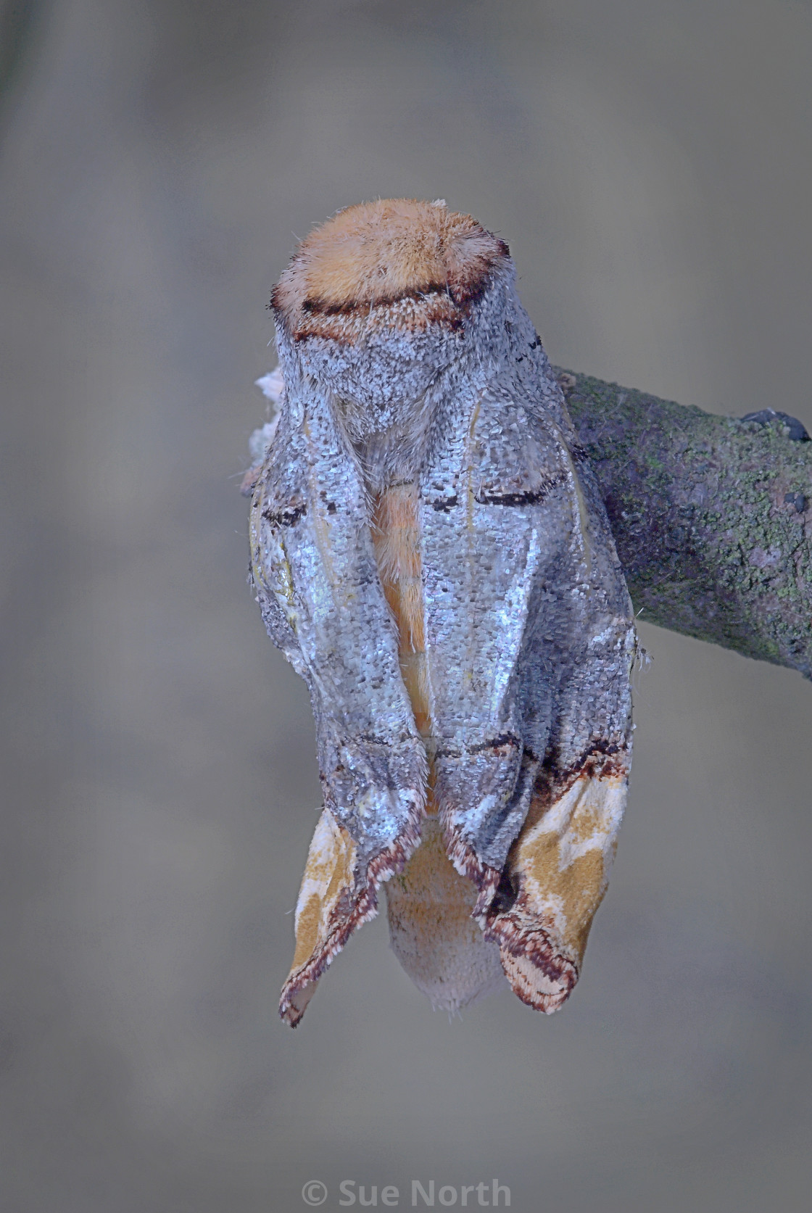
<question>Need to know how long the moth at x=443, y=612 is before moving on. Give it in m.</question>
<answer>Around 0.030 m, longest side.</answer>
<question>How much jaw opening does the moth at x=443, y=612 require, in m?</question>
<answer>I'd estimate 0.014 m.</answer>
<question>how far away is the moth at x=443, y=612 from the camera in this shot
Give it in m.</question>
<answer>About 0.053 m.</answer>
